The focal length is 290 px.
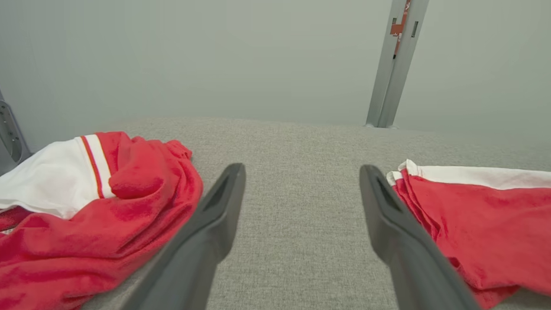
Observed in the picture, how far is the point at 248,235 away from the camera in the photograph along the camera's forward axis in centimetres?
24.1

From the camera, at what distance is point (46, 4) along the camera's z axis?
0.649 m

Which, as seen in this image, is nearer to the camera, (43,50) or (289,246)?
(289,246)

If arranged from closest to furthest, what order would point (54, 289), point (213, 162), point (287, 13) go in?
point (54, 289), point (213, 162), point (287, 13)

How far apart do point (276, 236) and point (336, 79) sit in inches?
21.56

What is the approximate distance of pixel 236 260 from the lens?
0.220 metres

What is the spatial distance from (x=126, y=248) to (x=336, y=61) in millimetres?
613

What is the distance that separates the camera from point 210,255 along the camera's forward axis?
0.249ft

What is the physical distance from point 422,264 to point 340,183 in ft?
0.790

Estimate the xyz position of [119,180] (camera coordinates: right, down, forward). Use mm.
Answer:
(-115, 19, 217)

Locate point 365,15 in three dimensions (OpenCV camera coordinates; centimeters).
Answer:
(19.9, -30.8, 62.5)

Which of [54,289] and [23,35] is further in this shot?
[23,35]

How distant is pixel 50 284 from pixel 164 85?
628mm

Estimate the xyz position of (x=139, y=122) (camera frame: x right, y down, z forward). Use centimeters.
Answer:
(-20.1, -4.9, 43.9)

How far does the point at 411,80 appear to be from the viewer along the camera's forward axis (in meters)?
0.693

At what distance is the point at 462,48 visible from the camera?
25.43 inches

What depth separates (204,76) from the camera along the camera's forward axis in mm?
716

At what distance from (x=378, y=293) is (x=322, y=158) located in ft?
0.572

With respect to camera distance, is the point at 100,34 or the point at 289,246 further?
the point at 100,34

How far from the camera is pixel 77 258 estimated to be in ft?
0.618

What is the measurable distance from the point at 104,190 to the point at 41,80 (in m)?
0.702

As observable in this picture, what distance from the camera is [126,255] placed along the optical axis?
0.196 metres

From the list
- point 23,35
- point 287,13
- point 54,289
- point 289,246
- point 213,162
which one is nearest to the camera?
point 54,289
